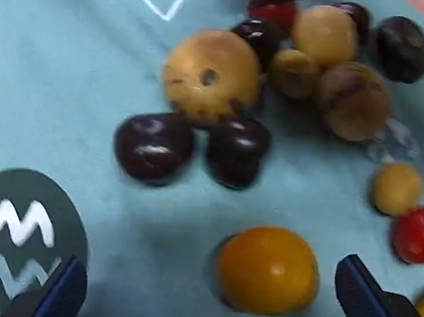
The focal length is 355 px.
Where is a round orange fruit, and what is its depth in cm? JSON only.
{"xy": [267, 269], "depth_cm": 12.6}
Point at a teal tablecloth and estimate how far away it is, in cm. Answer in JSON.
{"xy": [8, 56], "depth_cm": 17.4}
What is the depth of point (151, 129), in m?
0.14
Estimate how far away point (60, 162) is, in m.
0.16
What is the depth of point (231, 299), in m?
0.14
